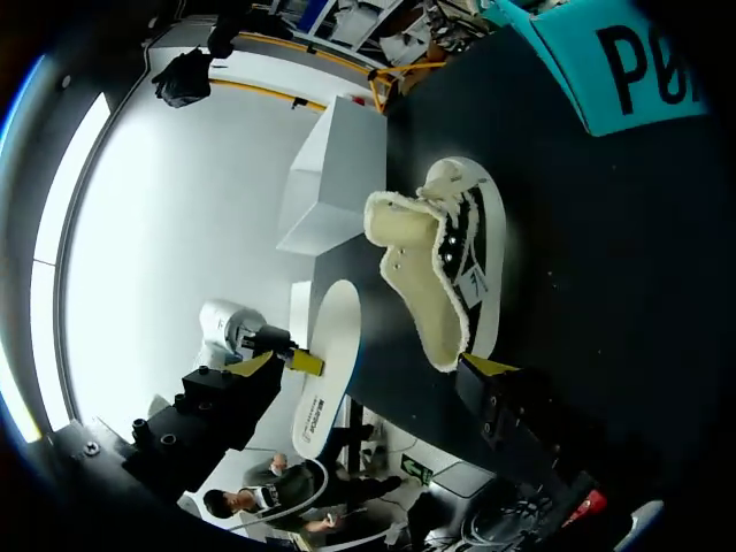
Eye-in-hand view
**Question:** Is the distance from the camera to the surface at (189, 265) greater than the distance to the shoe at pixel (454, 277)? True or false?
**Answer:** True.

**Question:** Quick one: the surface at (342, 338) or the surface at (269, 116), which is farther out from the camera?
**Answer:** The surface at (269, 116).

**Question:** what is distance between the shoe at pixel (454, 277) and the insole at pixel (323, 381)
Give it in m.
**Answer:** Approximately 0.19 meters.

**Question:** What's farther from the viewpoint: the insole at pixel (323, 381) or the surface at (391, 436)?
**Answer:** The surface at (391, 436).

**Question:** Could you estimate how far the surface at (275, 280) is from the camera (m)?
**Answer:** Approximately 1.55 meters.

**Question:** Next, the distance between the surface at (391, 436) and the surface at (275, 280). Give it in m.
**Answer:** Approximately 1.35 meters.

**Question:** The surface at (376, 140) is how far from the camera (m)?
**Answer:** Approximately 0.48 meters.

**Question:** depth of the surface at (276, 102)
Give it in m.
**Answer:** Approximately 1.57 meters.

